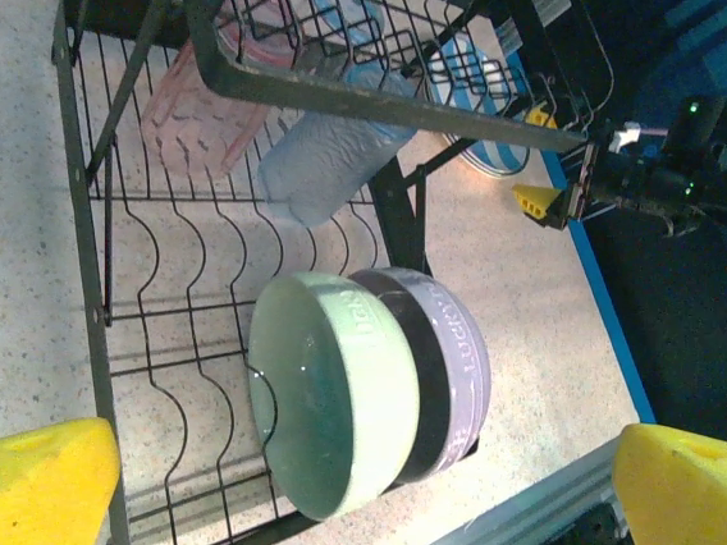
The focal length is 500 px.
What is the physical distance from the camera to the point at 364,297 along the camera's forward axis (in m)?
0.299

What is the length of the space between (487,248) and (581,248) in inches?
9.95

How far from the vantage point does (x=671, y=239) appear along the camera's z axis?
2.401ft

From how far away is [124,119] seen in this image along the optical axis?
41.1 cm

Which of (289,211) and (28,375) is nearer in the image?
(28,375)

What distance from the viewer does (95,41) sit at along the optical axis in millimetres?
415

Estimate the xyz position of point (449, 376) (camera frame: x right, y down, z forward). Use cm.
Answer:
(5.2, 6.3, 30.4)

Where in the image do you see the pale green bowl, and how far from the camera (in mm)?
(330,401), 371 mm

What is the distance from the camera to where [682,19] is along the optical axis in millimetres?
703

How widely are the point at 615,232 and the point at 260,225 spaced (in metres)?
0.602

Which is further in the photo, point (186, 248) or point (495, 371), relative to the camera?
point (495, 371)

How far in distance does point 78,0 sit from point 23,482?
402 millimetres

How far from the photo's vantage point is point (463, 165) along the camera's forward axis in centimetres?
67.6

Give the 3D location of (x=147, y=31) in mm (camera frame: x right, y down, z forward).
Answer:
(-93, -104, 211)

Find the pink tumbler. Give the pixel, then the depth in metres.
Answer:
(205,128), 0.371 metres

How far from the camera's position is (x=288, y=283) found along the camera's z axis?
32.3 centimetres

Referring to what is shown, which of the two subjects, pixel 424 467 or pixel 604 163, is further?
pixel 604 163

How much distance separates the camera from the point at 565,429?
0.615 m

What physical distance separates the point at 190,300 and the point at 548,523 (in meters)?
0.449
